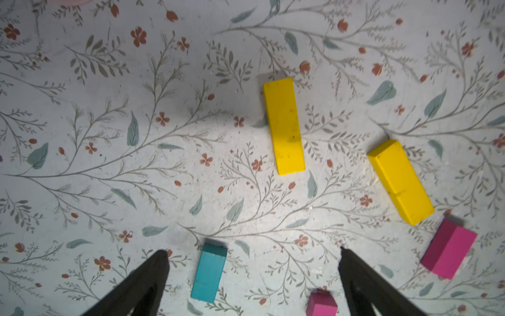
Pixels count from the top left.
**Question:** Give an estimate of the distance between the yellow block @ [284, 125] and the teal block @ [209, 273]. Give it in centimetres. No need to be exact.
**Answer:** around 18 cm

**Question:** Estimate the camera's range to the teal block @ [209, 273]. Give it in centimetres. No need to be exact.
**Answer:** around 20 cm

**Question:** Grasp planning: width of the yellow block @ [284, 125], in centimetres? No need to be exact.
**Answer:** around 3 cm

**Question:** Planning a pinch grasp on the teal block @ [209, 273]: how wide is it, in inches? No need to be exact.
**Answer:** around 1 in

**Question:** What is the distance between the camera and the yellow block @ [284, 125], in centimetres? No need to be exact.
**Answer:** around 18 cm

